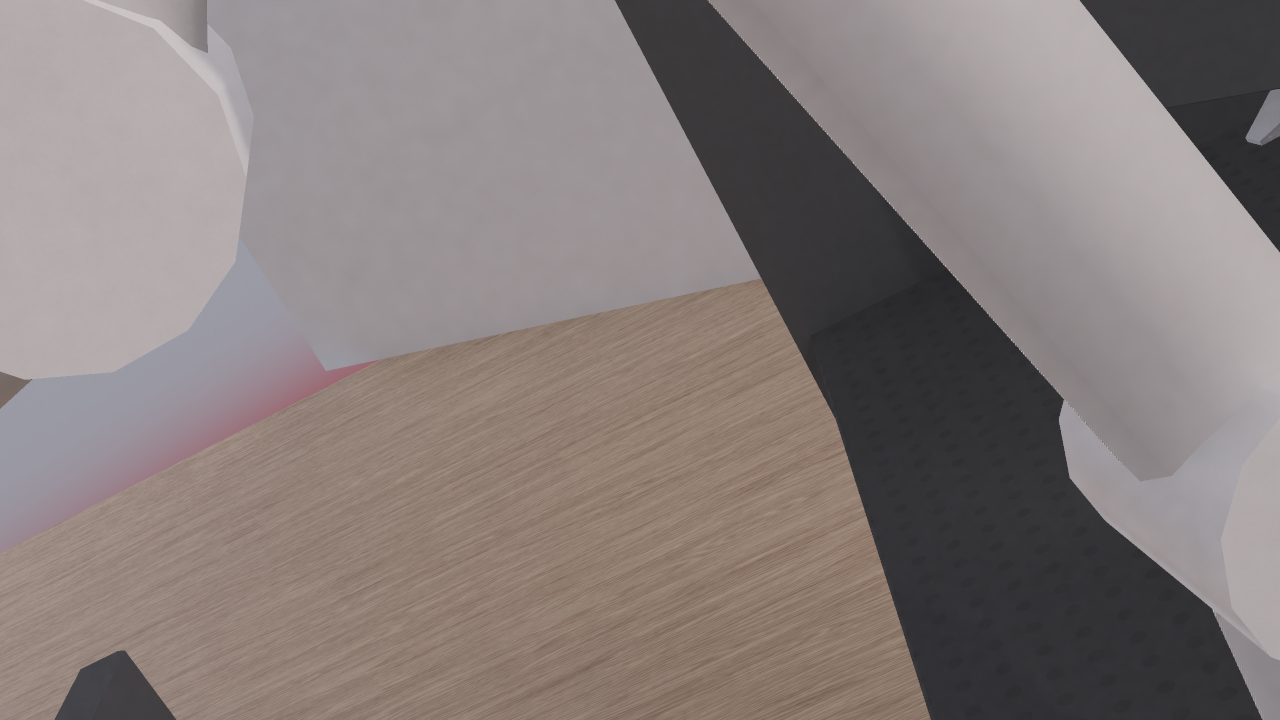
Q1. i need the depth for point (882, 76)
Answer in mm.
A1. 349 millimeters

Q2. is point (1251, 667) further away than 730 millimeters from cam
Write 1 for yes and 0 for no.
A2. 0

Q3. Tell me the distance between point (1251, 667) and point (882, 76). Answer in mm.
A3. 190 millimeters

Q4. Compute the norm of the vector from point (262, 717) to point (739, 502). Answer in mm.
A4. 1020 millimeters

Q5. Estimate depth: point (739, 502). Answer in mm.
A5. 3091 millimeters

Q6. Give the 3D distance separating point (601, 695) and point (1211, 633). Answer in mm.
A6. 2122 millimeters

